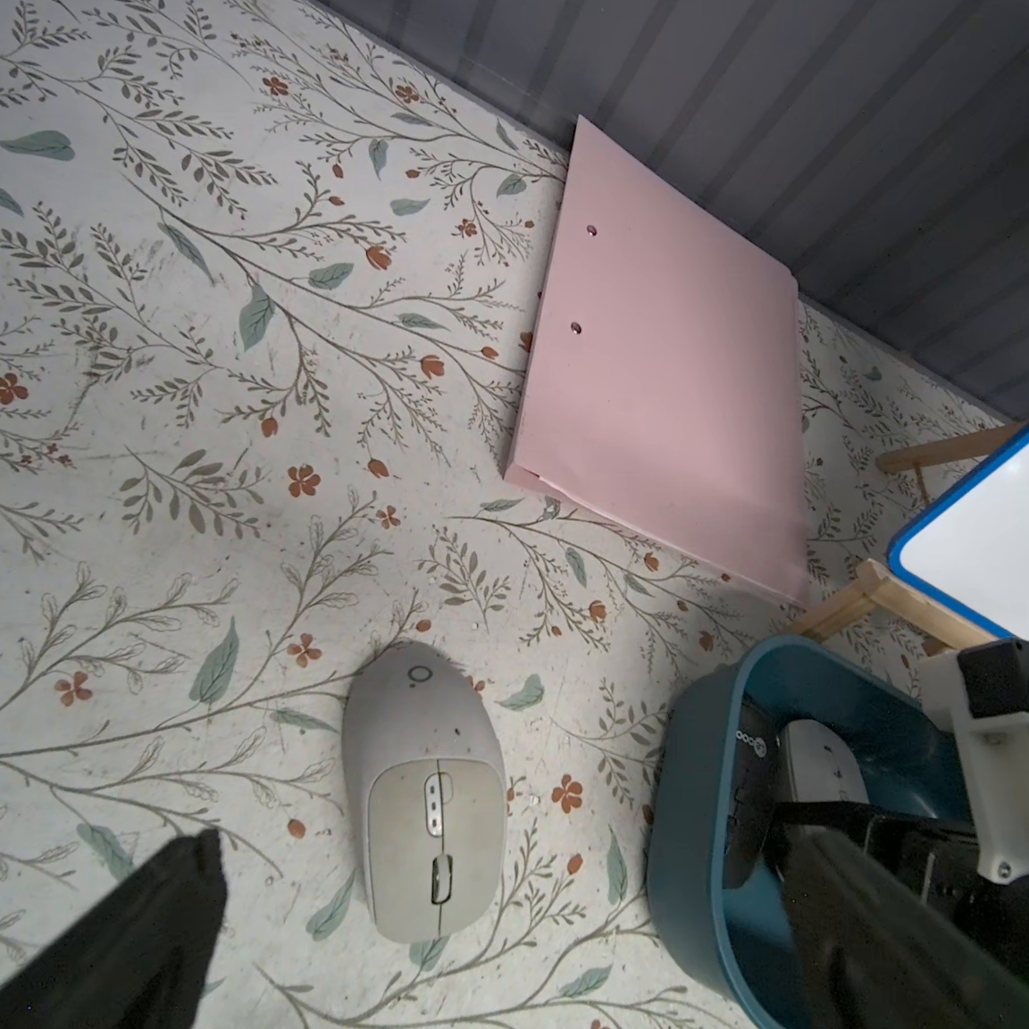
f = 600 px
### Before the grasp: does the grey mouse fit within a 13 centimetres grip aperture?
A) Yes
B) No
A

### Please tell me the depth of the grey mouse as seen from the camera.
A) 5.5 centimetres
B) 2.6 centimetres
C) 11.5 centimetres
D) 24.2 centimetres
D

